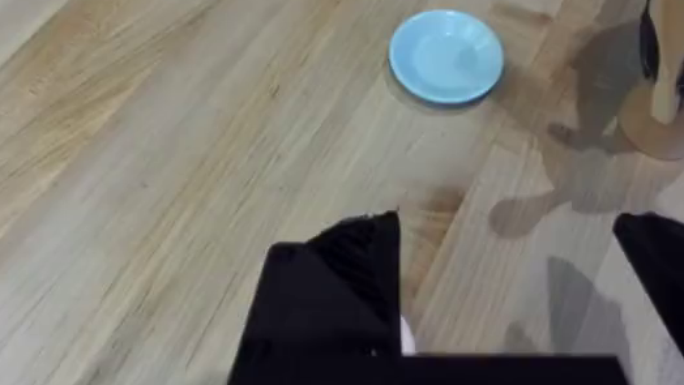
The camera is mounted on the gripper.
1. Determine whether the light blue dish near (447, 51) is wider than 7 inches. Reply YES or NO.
NO
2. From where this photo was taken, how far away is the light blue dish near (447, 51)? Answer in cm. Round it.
34 centimeters
